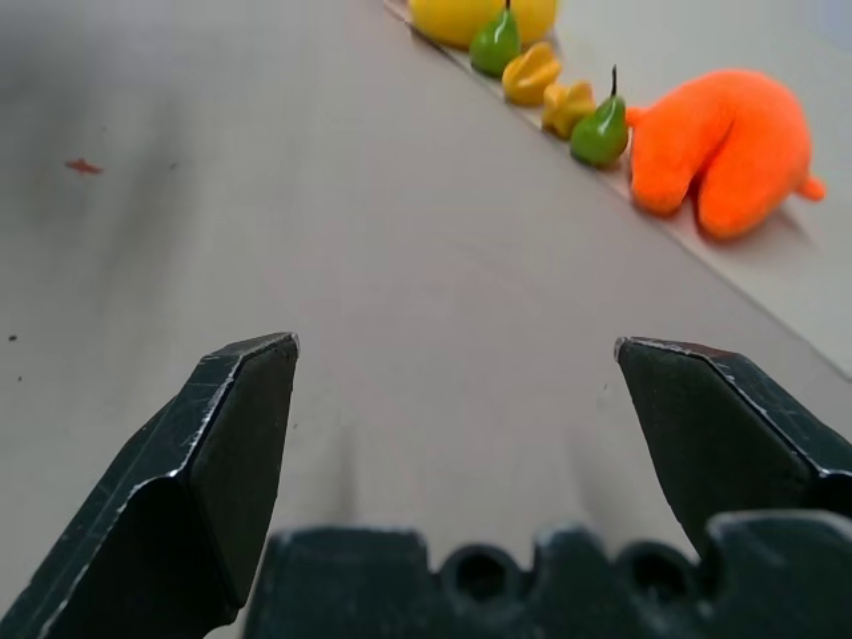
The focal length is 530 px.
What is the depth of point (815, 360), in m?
0.228
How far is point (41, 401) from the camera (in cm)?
15.1
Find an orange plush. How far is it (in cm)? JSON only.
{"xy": [719, 147], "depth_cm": 26.4}
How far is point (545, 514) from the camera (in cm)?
15.8
